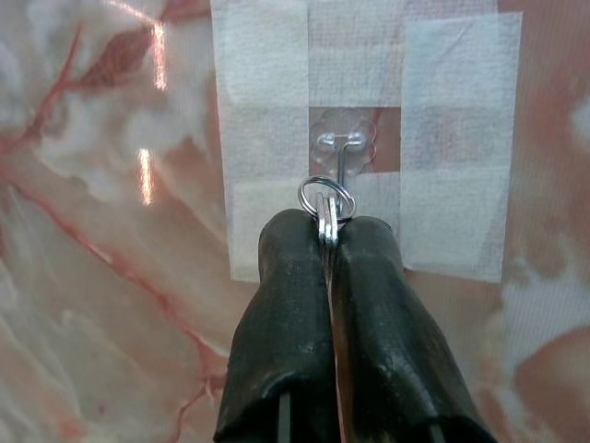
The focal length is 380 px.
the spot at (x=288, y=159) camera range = 0.13 m.
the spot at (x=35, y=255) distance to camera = 0.18 m.
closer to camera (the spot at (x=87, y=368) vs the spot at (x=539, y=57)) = The spot at (x=539, y=57).
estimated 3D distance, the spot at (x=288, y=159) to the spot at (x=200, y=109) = 0.04 m.
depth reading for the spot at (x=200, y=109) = 0.13 m.
